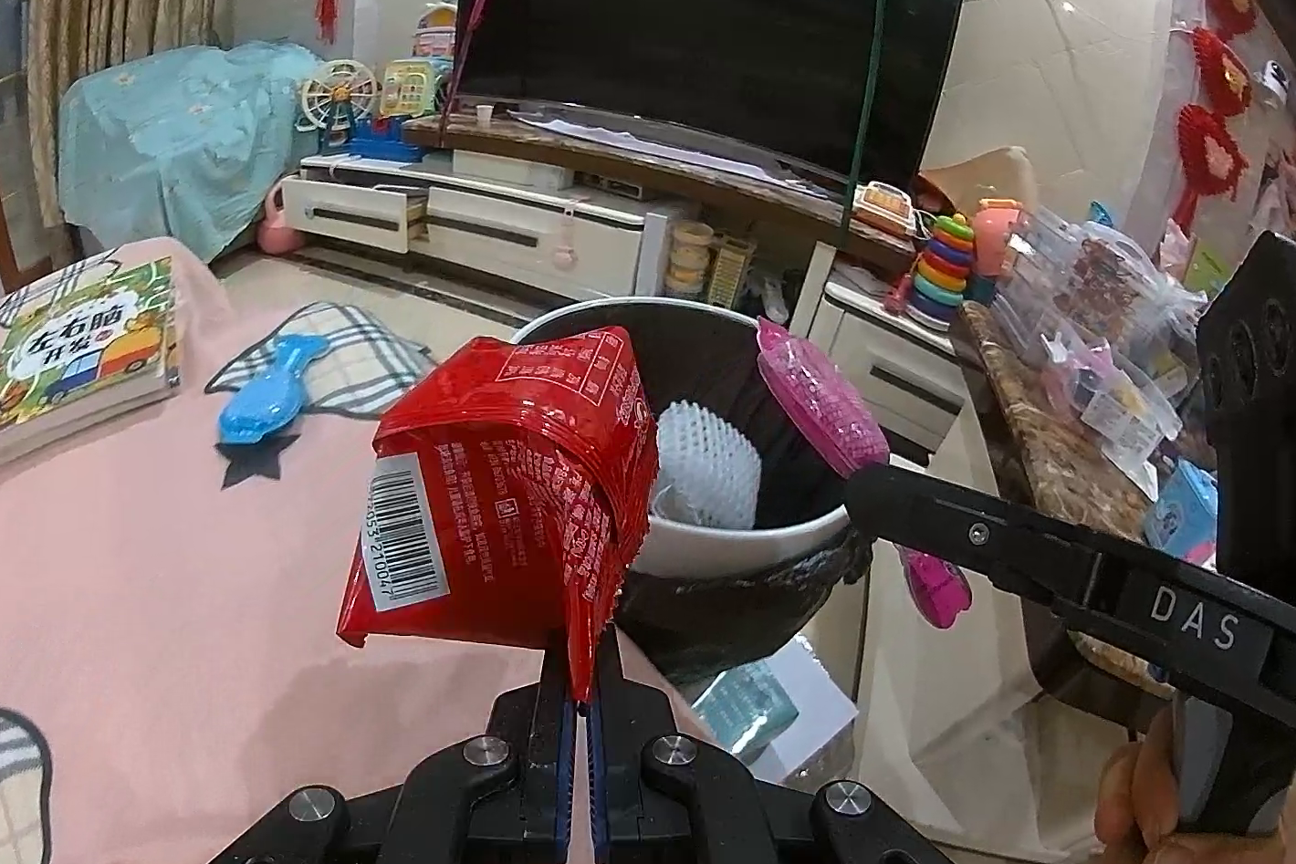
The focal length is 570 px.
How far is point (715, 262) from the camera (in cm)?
114.8
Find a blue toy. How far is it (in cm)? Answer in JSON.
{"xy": [273, 395], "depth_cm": 25.8}
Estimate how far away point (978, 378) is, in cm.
56.7
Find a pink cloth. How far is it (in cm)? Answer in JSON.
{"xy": [90, 585], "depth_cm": 17.9}
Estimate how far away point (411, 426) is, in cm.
10.3
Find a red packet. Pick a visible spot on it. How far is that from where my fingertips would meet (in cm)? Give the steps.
Where the fingertips would meet: at (571, 647), depth ≈ 13.1 cm
Red packet: at (517, 462), depth ≈ 9.9 cm
Ahead = object depth - fingertip depth = 9.9 - 13.1 = -3.2 cm
Right of the fingertips ≈ -0.9 cm
Down from the fingertips ≈ -4.2 cm
Distance = sqrt(ahead^2 + right^2 + down^2) = sqrt((-3.2)^2 + (-0.9)^2 + (-4.2)^2) = 5.4 cm
